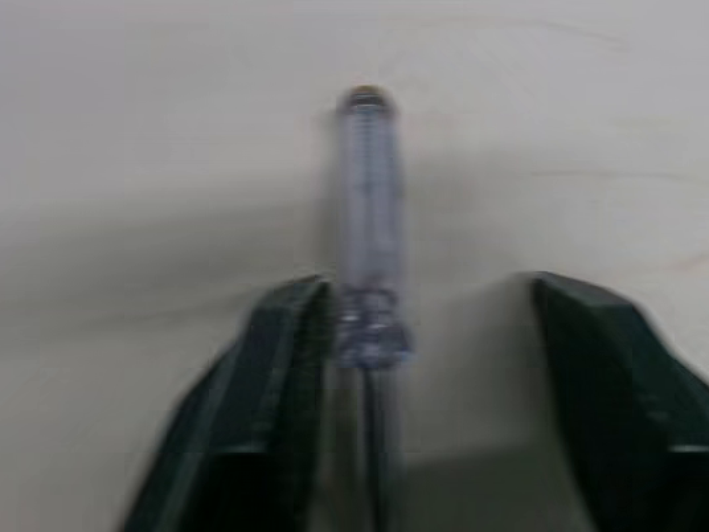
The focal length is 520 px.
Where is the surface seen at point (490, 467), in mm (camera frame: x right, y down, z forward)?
(23, 33, 85)

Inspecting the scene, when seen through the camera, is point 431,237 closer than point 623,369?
No

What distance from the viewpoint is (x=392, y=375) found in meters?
0.092

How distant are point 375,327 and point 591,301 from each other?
0.120ft

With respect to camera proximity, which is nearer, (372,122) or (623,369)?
(623,369)

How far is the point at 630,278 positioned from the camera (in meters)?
0.099

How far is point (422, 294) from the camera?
10.1 centimetres

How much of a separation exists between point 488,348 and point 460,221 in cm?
2.9

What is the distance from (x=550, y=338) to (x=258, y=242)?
61 millimetres

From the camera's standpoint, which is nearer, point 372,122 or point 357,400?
point 357,400

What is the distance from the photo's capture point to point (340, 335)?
93 mm

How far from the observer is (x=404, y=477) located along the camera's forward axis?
0.274 feet

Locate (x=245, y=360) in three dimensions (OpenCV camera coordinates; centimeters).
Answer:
(-1.4, 1.2, 6.8)

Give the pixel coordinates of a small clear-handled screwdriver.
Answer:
[371,237]

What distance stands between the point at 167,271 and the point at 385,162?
0.170 ft

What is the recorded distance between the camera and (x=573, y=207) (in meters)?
0.111

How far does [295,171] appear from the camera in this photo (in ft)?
0.395

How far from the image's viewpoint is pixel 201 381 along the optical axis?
6.8cm
